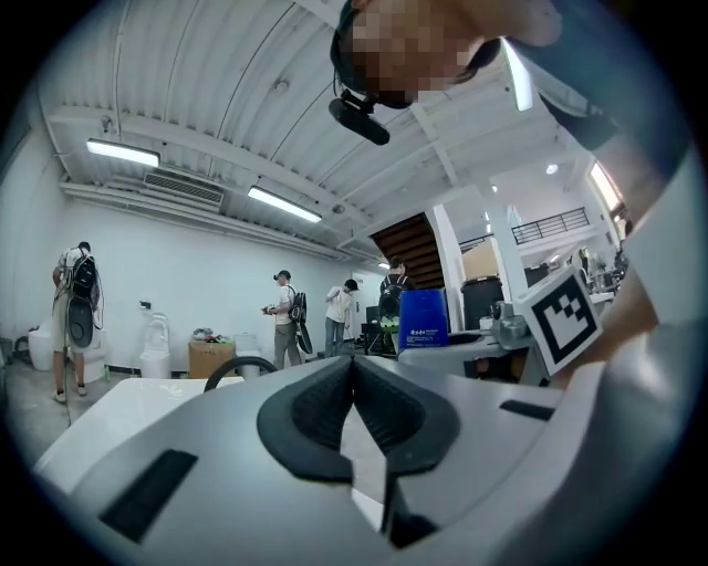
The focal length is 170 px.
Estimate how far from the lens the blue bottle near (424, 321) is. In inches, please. About 7.0 in from the camera.
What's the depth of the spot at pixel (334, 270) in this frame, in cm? 425.6 cm from the camera.
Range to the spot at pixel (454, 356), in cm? Somewhere near 13.1 cm.
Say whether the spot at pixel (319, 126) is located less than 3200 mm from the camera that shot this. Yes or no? Yes.
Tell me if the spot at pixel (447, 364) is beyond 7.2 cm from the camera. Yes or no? Yes.
